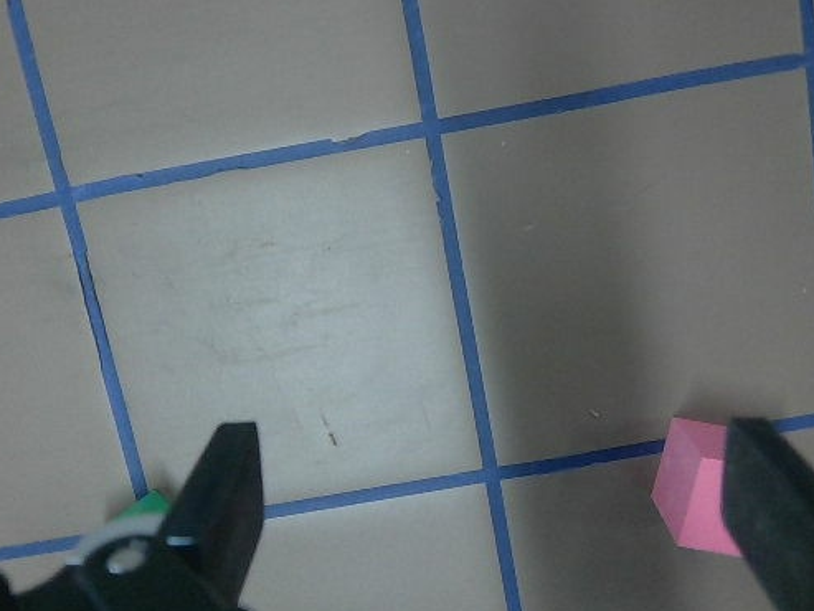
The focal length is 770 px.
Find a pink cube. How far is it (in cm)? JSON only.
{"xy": [689, 484], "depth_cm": 46.2}
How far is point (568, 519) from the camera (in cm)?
52.8
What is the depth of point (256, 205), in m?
0.489
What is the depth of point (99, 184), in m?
0.487
